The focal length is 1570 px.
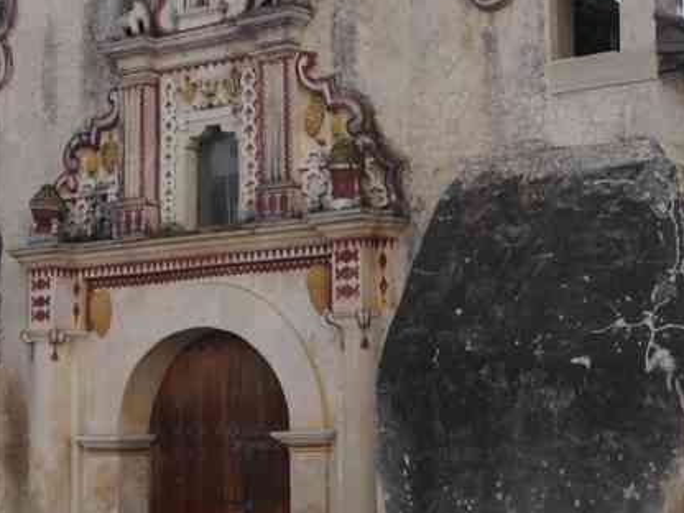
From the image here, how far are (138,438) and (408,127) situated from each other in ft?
12.3

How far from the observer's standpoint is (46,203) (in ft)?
46.0

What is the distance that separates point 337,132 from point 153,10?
2.39m

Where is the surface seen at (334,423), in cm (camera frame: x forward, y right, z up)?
(1233, -6, -131)

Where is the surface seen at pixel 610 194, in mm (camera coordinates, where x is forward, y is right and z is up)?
(11093, 1910, 438)

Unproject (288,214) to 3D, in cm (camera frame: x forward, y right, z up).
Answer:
(1269, -43, 34)

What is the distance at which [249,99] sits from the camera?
13.3 m

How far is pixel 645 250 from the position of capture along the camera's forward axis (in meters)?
10.7

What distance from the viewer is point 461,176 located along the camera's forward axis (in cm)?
1201

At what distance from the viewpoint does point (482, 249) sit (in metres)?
11.4

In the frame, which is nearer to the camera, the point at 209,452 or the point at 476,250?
the point at 476,250

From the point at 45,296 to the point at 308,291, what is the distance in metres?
2.79

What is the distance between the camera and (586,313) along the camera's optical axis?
10554 millimetres

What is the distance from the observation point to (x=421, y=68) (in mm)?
12355

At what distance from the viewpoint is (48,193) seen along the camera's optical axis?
14.1 m

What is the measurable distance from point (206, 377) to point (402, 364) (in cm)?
303

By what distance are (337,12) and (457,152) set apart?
1.70m

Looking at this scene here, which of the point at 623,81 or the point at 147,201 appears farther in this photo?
the point at 147,201

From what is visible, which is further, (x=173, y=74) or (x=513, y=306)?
(x=173, y=74)

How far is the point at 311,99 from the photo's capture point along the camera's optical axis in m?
12.8

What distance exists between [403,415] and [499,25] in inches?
123
